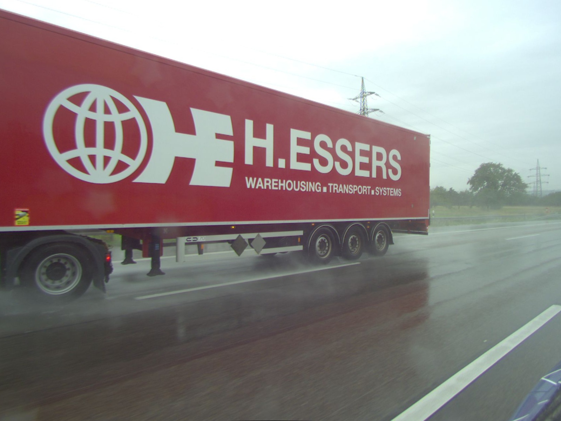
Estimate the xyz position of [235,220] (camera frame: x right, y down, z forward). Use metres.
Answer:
(-0.91, 0.19, 7.05)

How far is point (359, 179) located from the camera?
9.78m

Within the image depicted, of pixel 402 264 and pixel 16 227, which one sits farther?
pixel 402 264

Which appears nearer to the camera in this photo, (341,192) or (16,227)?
(16,227)

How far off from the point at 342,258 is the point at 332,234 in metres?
0.73

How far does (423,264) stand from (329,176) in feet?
10.3

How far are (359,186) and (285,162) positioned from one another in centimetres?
279

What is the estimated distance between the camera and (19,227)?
15.5 feet

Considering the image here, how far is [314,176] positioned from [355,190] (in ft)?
5.46

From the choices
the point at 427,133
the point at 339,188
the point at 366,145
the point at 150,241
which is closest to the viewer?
the point at 150,241

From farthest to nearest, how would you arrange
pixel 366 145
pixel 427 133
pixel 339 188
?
pixel 427 133, pixel 366 145, pixel 339 188

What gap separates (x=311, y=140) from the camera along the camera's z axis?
8.50m

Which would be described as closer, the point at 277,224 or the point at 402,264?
the point at 402,264

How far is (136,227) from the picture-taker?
584 cm

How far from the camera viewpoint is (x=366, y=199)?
9771mm

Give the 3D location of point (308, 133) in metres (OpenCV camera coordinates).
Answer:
(0.68, -1.80, 8.44)

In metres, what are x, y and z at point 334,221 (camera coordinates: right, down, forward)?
(1.42, 0.28, 9.18)

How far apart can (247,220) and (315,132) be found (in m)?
2.90

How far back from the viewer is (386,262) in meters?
8.76

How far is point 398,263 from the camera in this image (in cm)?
883

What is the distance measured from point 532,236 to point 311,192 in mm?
15941

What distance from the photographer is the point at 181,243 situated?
9010 mm

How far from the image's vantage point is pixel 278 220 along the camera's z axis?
25.6 ft
